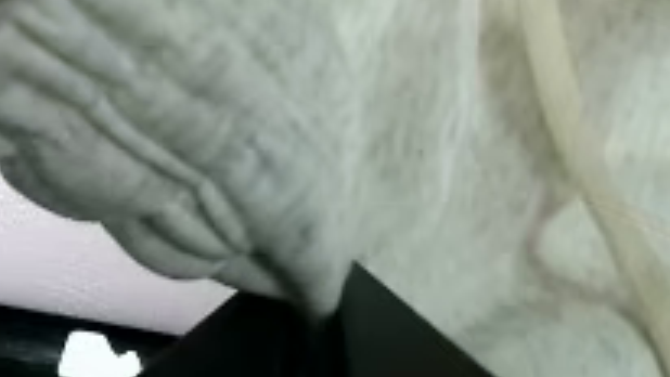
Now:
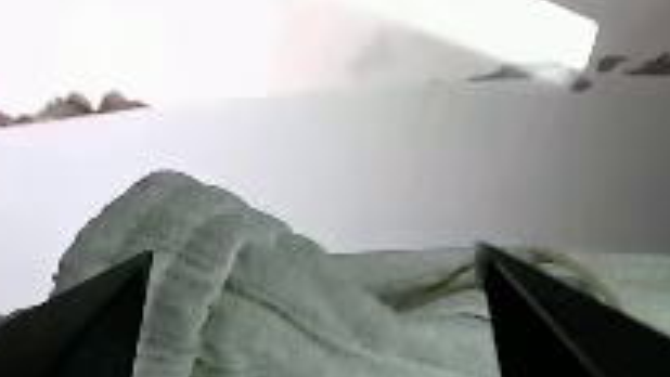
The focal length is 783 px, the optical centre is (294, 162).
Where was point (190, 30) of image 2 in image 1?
out of view
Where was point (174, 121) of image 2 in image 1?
out of view
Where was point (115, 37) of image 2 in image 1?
out of view
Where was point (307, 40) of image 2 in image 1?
out of view
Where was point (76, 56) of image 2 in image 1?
out of view
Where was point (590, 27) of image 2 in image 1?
out of view
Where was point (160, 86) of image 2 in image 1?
out of view
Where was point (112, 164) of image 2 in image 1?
out of view
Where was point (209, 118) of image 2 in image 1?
out of view
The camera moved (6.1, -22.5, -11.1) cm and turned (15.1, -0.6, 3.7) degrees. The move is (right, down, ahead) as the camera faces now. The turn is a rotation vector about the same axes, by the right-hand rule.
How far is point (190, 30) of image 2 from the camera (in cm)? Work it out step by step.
In image 1: out of view, so can't triangulate
Depth ≈ 32.9 cm
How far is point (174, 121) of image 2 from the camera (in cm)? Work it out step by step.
In image 1: out of view, so can't triangulate
Depth ≈ 33.0 cm
